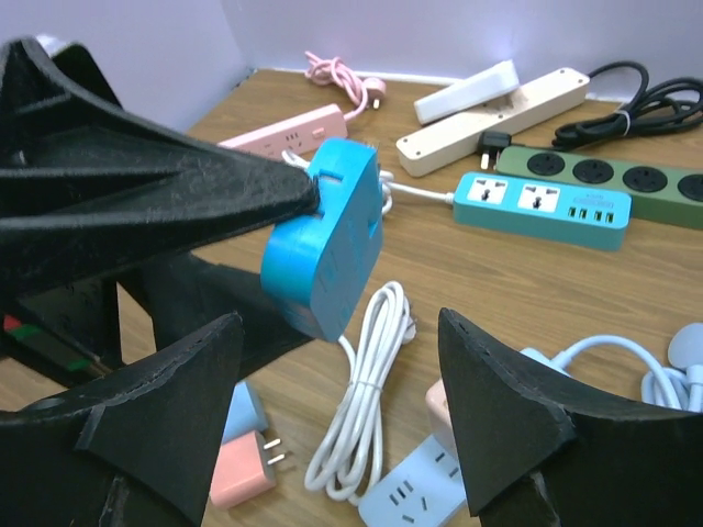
The move from the pink plug at column 375, row 87 to the pale blue power strip at column 589, row 216 in camera left/right, up/down and forward/back is 7.3 inches to the right, 8.4 inches down and 9.0 inches back.
Measured against the pale blue power strip, the blue plug at column 321, row 255 falls to the left in the image.
depth from camera, the pink plug at column 375, row 87 vs the blue plug at column 321, row 255: farther
Toward the blue plug at column 321, row 255, the pink plug at column 375, row 87 must move in the image in this vertical direction: down.
